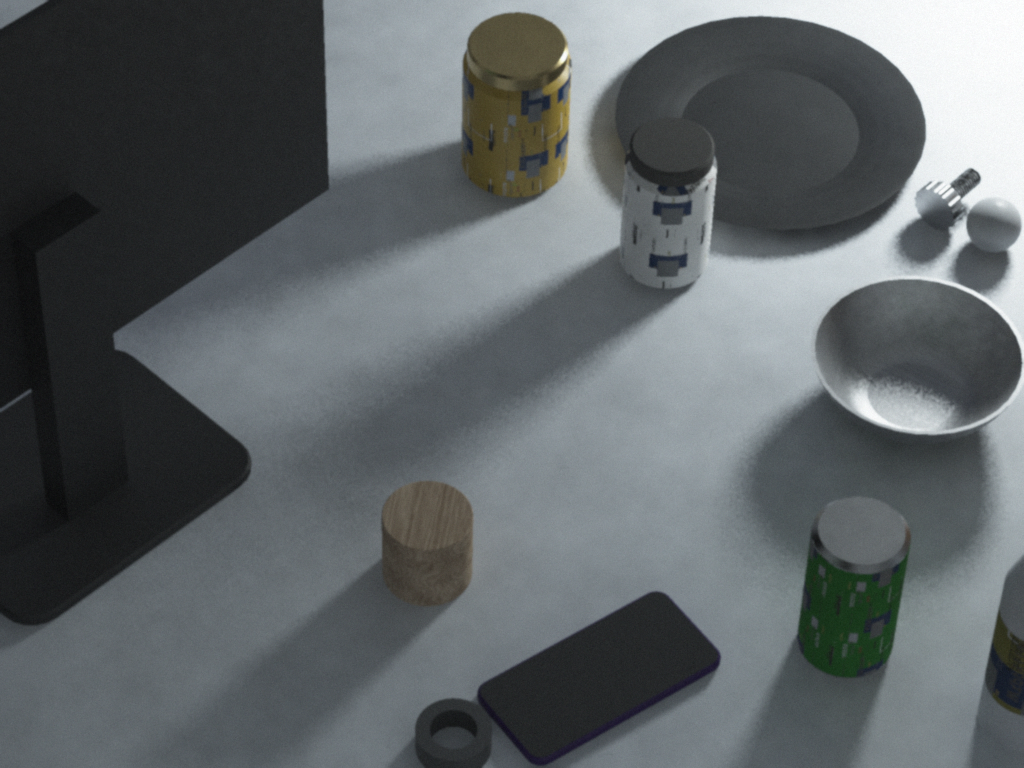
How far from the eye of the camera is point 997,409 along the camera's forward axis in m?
2.373

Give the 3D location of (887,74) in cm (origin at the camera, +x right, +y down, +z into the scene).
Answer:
(30.1, -24.8, 263.9)

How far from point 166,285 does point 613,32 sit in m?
0.556

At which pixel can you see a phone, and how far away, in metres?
[598,677], 2.234 metres

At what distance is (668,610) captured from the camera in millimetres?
2274

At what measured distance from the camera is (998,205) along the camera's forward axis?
249.9 centimetres

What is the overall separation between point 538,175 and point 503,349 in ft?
0.537

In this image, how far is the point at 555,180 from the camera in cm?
255.5

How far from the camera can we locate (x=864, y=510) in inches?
86.21

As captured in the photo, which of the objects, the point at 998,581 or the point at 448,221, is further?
the point at 448,221

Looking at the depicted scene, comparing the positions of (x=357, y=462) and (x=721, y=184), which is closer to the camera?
(x=357, y=462)

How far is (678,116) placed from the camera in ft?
8.578

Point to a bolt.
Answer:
(945, 199)

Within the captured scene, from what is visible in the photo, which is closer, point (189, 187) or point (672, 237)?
point (189, 187)

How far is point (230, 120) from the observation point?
2.239 metres

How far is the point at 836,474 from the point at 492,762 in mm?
357

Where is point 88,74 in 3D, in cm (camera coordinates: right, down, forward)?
(-27.0, -19.7, 209.8)

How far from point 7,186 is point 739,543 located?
58.5 cm

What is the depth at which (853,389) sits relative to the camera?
241.9 centimetres
